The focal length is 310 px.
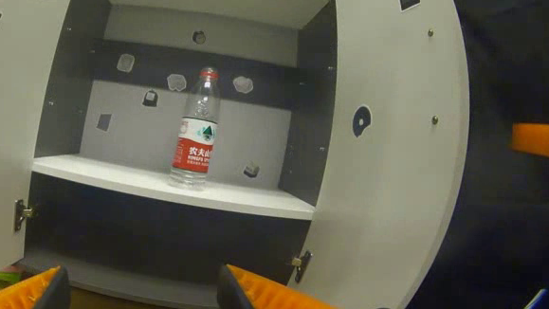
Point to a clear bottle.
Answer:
(196,128)

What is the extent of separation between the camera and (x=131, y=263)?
499 mm

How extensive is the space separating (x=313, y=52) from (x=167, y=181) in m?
0.419

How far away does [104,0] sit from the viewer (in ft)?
1.769

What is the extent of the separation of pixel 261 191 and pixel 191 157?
0.207 m

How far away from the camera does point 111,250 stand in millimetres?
523

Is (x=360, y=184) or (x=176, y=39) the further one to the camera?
(x=176, y=39)

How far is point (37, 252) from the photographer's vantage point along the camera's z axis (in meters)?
0.398

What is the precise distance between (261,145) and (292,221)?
0.248 m

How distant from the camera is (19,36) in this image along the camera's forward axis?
0.815 ft

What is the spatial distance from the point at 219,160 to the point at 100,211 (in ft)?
1.037

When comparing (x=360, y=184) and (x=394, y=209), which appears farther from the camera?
(x=360, y=184)

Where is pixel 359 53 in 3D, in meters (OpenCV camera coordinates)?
(0.136, -0.155, 0.412)

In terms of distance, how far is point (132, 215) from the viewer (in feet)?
2.047

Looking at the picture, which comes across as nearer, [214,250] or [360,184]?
[360,184]

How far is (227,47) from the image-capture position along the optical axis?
680 mm

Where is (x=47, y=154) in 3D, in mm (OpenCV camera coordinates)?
(-402, 8, 434)

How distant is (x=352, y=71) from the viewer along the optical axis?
43.5 centimetres
